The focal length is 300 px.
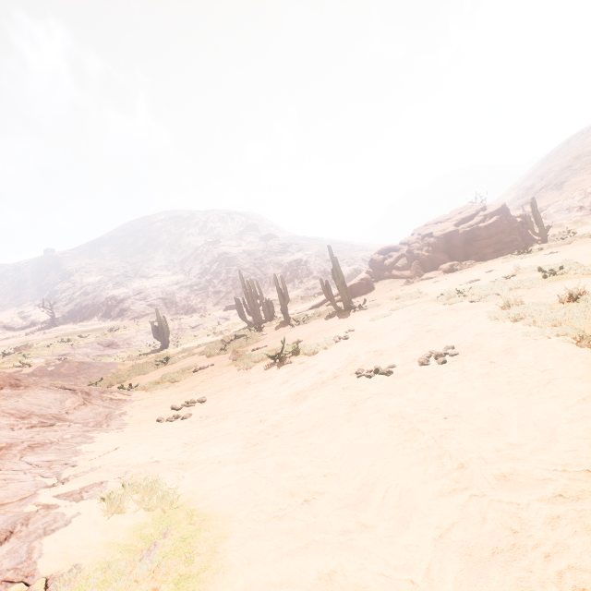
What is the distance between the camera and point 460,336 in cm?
575

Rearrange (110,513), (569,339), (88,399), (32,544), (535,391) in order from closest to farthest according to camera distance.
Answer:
(32,544) < (110,513) < (535,391) < (569,339) < (88,399)

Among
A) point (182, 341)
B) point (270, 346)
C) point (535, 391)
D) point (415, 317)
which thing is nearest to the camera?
point (535, 391)

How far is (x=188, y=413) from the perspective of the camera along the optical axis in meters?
5.69

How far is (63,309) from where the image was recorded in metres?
64.2

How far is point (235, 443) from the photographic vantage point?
12.8ft

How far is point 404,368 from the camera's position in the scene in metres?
4.92

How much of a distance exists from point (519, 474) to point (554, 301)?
5683 millimetres

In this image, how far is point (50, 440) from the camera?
415cm

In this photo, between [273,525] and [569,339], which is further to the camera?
[569,339]

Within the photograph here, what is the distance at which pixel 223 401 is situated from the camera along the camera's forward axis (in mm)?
6195

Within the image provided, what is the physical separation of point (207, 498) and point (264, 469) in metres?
0.63

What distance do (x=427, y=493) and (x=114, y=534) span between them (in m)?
2.36

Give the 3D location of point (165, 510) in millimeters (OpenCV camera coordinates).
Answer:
(-1107, 1832, 2521)

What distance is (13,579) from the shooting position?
177 cm

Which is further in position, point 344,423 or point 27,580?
point 344,423

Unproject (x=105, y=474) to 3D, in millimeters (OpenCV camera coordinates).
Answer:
(-2036, 1917, 3170)

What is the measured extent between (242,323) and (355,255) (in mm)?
38868

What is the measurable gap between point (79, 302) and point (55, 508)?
7644 centimetres

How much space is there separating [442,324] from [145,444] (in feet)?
21.5

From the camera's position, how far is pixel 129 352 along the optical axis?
31.1 m

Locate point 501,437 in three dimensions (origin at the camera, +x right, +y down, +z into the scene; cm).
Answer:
(179, 123, 257)
